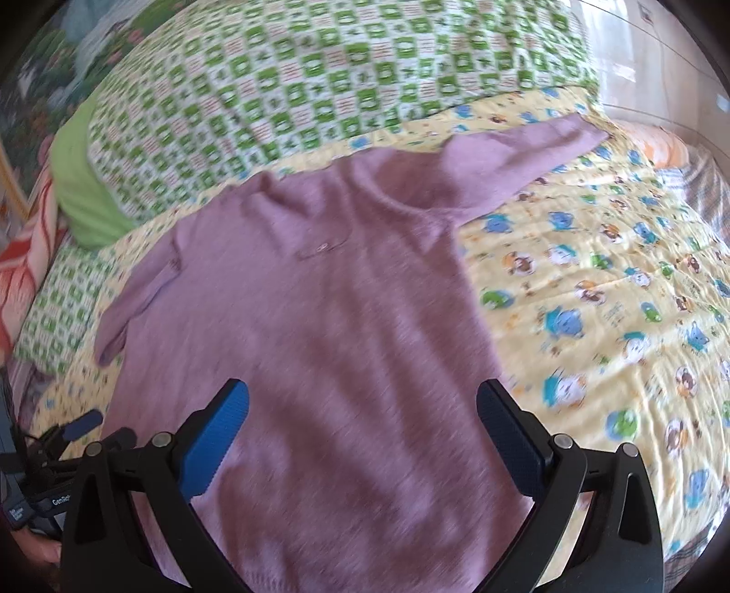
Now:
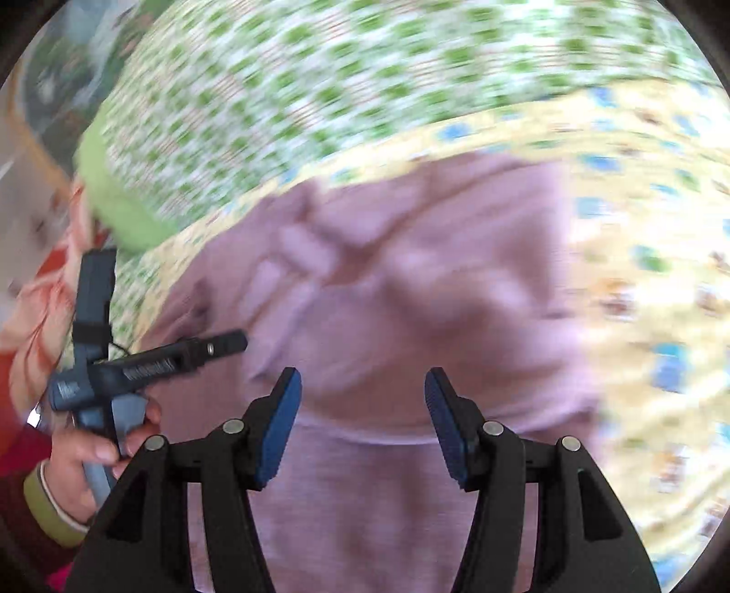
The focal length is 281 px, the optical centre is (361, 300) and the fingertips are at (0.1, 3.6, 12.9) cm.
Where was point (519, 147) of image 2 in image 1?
[403, 145]
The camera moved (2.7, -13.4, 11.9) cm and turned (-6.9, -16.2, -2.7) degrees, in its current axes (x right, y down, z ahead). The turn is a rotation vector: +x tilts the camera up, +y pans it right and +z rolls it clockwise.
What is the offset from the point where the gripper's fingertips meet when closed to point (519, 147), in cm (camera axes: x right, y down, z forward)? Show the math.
In image 1: (403, 145)
Lens distortion: significant, but it mostly cancels in the depth
With the camera's turn undone = (403, 145) rotated by (6.9, 16.2, 2.7) degrees = (508, 84)
Shift in y = 84 - 147 = -63 px
Pixels from centre = 84 - 300 = -216 px
Depth = (focal length * move down - pixels from centre * move ahead) / shift = (281 * (-13.4) - (-216) * 11.9) / (-63) = (-3765.4 - (-2570.4)) / (-63) = -1195 / (-63) = 19.0 cm
Right of the camera: about 13.8 cm
Down from the camera: about -13.4 cm
From the fingertips = (right, down, depth) - fingertips = (13.8, -13.4, 19.0) - (0.1, 3.6, 12.9) = (13.7, -17.0, 6.1) cm
Between the fingers? no
